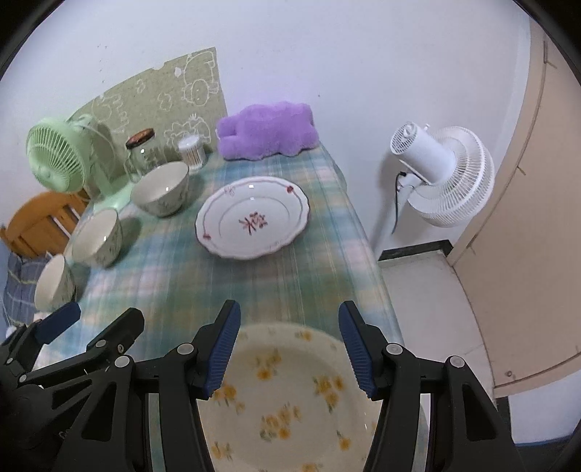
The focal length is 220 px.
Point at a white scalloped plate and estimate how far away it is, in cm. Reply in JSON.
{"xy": [257, 215], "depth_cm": 36.3}
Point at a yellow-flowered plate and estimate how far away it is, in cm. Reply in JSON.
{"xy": [289, 407], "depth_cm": 18.3}
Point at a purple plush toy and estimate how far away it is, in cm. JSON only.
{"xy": [261, 131], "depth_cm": 43.1}
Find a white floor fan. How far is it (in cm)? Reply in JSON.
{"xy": [449, 184], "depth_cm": 41.9}
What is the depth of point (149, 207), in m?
0.329
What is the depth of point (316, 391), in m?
0.188
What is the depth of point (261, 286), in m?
0.291
